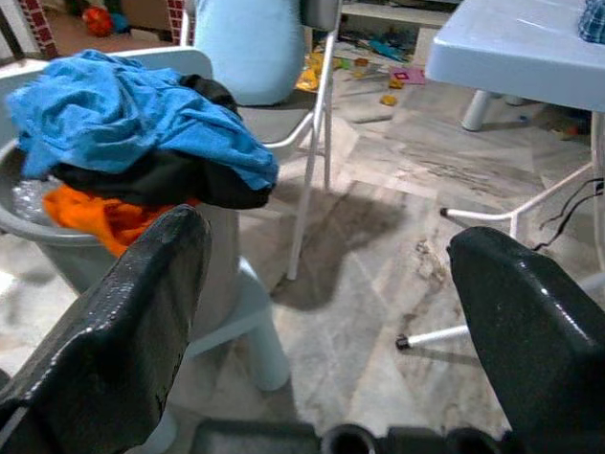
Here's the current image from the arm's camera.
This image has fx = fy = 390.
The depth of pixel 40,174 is 42 centimeters.
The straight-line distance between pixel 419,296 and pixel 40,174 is 94 centimeters.
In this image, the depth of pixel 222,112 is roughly 45 centimeters.
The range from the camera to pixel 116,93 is 41 centimeters.
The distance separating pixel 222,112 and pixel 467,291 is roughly 41 centimeters.
